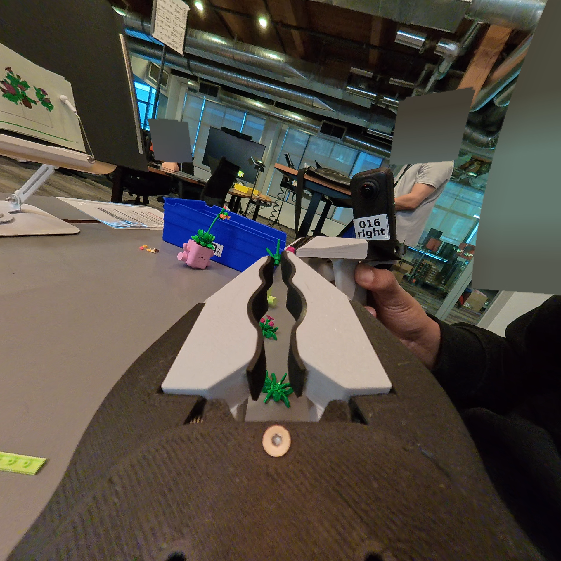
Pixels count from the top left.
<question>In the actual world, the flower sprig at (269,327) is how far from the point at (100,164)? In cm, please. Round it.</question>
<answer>About 43 cm apart.</answer>
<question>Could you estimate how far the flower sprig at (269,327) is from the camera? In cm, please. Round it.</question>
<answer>Approximately 37 cm.</answer>
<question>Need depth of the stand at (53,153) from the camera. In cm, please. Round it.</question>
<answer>That's 35 cm.</answer>
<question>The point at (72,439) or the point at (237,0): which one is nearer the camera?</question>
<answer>The point at (72,439) is closer.</answer>
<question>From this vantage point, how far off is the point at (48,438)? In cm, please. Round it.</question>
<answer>Estimated at 16 cm.</answer>
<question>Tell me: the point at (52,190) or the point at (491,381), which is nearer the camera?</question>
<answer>The nearer one is the point at (491,381).</answer>
